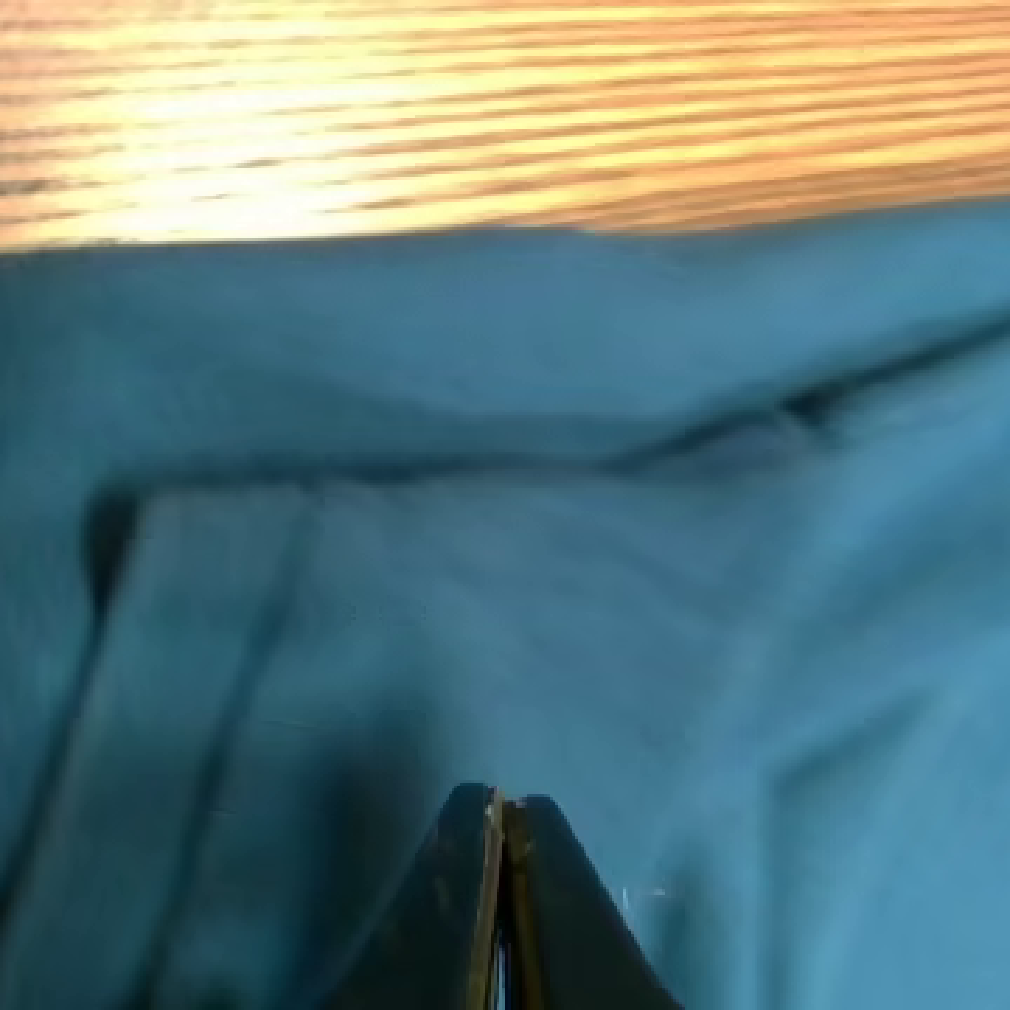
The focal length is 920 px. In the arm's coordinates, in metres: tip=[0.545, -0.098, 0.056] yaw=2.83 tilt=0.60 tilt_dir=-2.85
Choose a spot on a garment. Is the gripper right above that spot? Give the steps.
Garment: pixel (831, 542)
Going straight down, the gripper lands at: (331, 681)
Gap right in the image ≈ 0.107 m
Gap up in the image ≈ 0.013 m
Image right, in the arm's axes = (cos(yaw), sin(yaw)) = (cos(2.83), sin(2.83)) = (-0.952, 0.307)
Image up, in the arm's axes = (-sin(yaw), cos(yaw)) = (-0.307, -0.952)
Move = gap right * image right + gap up * image up = 0.107 * (-0.952, 0.307) + 0.013 * (-0.307, -0.952) = (-0.106, 0.020) m
New position = tip + move = (0.545, -0.098) + (-0.106, 0.020) = (0.439, -0.078) m
Distance to move = sqrt((-0.106)^2 + 0.020^2) = 0.108 m
Lined up (within 0.02 m)? 0.108 >= 0.02, so no
